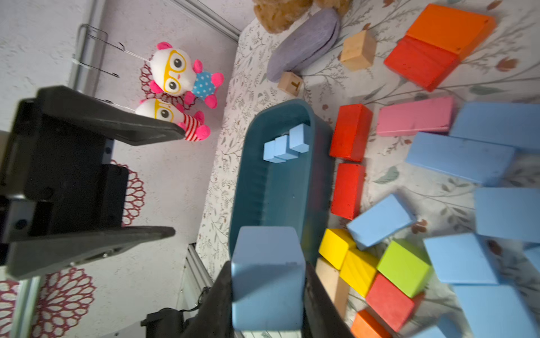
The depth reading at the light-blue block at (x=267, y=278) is 7.3 centimetres.
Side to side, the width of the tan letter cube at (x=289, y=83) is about 4.0 centimetres.
